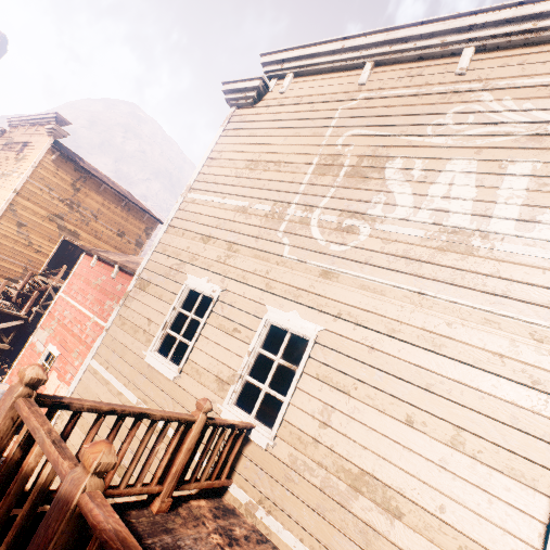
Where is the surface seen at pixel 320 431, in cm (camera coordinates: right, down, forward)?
(55, 188, 440)

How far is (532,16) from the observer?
4939 mm

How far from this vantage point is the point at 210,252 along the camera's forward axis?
6.59 metres

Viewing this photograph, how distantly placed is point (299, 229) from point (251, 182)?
1.78 metres

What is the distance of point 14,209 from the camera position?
16951 millimetres

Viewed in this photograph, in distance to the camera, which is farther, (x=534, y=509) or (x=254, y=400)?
(x=254, y=400)

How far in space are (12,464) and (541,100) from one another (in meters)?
6.79

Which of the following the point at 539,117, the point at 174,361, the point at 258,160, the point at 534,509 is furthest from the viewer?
the point at 258,160

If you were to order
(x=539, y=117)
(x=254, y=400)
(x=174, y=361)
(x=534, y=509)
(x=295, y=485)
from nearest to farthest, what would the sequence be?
(x=534, y=509), (x=295, y=485), (x=539, y=117), (x=174, y=361), (x=254, y=400)

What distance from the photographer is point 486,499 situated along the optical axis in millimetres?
3464

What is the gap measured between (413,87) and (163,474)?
6716 mm

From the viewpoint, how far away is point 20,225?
17319mm

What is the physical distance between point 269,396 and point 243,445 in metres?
8.18

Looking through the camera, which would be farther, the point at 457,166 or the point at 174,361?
the point at 174,361

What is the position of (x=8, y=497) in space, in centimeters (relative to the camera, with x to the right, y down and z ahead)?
(-151, 125, 201)

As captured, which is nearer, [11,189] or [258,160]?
[258,160]

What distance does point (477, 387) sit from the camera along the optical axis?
12.5ft

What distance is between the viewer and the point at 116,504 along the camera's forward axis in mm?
3414

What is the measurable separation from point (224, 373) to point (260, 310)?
43.2 inches

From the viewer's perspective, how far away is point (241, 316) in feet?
18.6

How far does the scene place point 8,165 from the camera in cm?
1909

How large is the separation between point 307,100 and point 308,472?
21.6ft

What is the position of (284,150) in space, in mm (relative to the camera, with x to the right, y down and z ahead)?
(189, -2501, 6758)
